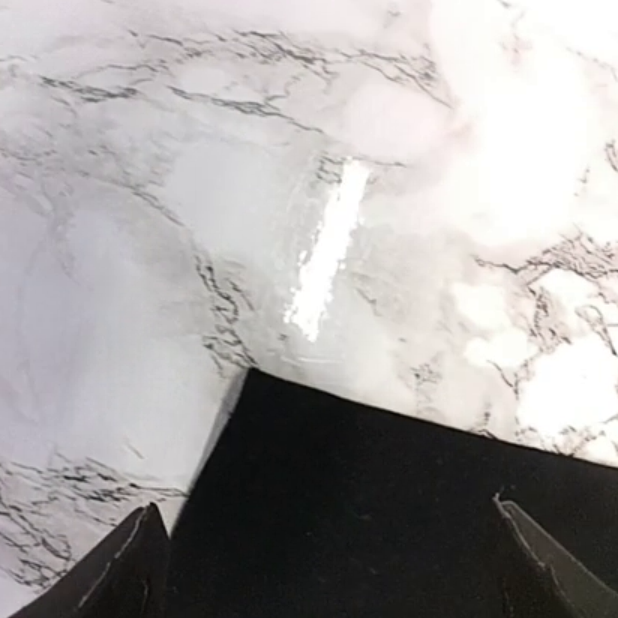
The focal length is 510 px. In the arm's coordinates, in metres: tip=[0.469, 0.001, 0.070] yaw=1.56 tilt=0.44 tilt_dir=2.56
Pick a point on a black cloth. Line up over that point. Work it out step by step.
Black cloth: at (332, 510)
Where the gripper would land: (276, 431)
Offset right in the image ≈ 0.018 m
Offset up in the image ≈ -0.032 m
Image right, in the arm's axes = (cos(yaw), sin(yaw)) = (cos(1.56), sin(1.56)) = (0.011, 1.000)
Image up, in the arm's axes = (-sin(yaw), cos(yaw)) = (-1.000, 0.011)
Move = offset right × image right + offset up × image up = 0.018 × (0.011, 1.000) + (-0.032) × (-1.000, 0.011) = (0.032, 0.018) m
Target = tip + move = (0.469, 0.001) + (0.032, 0.018) = (0.501, 0.019) m
Length of the move = √(0.032² + 0.018²) = 0.037 m
Already lined up (within 0.02 m)? 0.037 ≥ 0.02, so no
